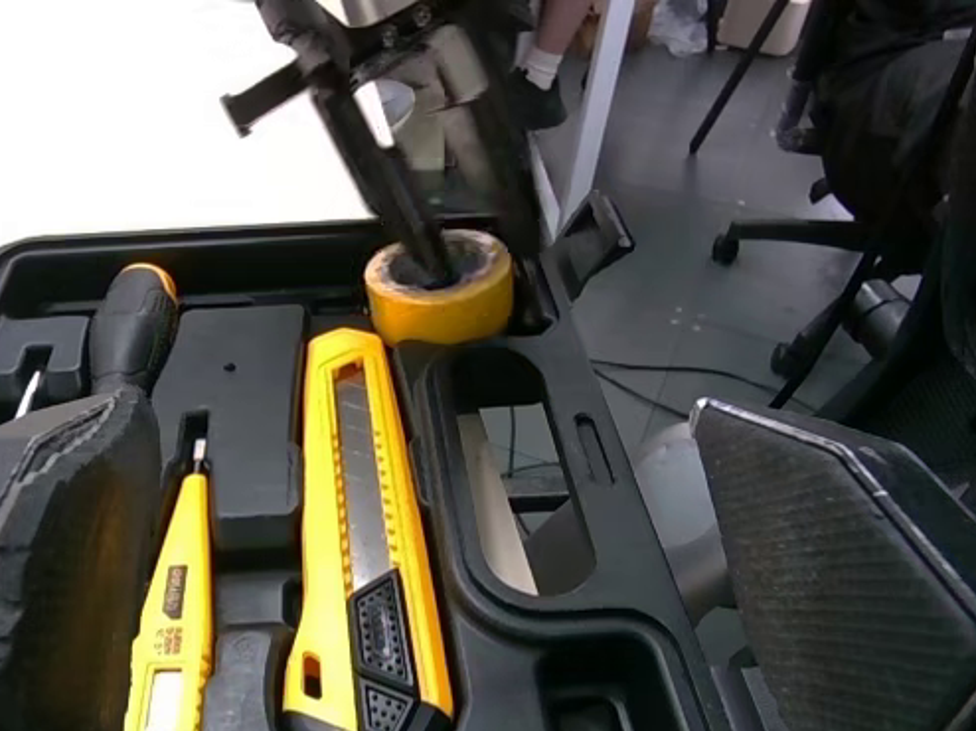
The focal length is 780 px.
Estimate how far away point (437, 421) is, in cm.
23.5
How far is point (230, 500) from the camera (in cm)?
21.2
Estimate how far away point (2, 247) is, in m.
0.266
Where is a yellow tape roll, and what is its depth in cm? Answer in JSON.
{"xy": [467, 311], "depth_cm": 25.8}
